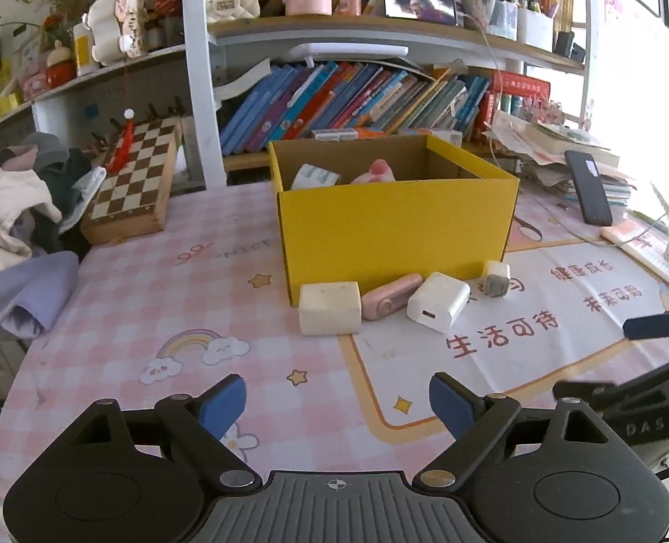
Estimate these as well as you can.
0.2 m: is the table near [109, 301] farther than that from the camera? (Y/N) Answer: Y.
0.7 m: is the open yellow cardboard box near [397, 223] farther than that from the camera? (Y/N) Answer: N.
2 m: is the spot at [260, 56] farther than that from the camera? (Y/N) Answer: N.
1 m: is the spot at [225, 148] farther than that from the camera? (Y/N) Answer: N.
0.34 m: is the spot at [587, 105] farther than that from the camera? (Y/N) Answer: Y.
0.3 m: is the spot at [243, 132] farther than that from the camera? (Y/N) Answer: Y.
